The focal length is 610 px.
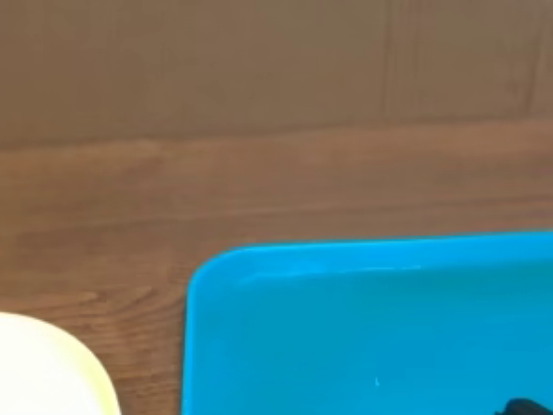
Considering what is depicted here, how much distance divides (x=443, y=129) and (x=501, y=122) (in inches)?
2.44

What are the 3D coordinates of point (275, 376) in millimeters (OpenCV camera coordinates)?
(-2, 90, 326)

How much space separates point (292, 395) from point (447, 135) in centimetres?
36.4

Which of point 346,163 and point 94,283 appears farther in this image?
point 346,163

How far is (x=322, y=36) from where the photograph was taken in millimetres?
594

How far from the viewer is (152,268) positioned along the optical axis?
1.357ft

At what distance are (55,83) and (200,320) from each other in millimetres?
346

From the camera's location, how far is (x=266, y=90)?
2.009 ft

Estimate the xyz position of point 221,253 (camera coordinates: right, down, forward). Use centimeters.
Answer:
(-3.7, 3.0, 39.6)

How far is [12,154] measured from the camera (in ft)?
1.909

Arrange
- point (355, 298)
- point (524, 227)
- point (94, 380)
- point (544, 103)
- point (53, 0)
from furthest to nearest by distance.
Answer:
point (544, 103) > point (53, 0) > point (524, 227) > point (355, 298) > point (94, 380)

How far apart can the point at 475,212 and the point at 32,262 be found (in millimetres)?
330

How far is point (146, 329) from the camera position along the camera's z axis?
360mm

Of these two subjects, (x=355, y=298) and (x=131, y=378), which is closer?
(x=131, y=378)

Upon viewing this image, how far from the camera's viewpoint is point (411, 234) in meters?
0.451

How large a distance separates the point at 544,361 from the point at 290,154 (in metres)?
0.295

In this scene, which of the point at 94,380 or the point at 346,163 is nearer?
the point at 94,380

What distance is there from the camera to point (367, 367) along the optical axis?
33.5cm

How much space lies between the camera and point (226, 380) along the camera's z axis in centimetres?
32.4

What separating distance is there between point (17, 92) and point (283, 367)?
0.416 m

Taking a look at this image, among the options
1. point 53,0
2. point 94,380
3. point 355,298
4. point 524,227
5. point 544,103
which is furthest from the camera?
point 544,103

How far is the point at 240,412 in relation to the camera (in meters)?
0.305

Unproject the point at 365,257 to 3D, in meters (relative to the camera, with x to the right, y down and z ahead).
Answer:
(0.057, 0.033, 0.410)
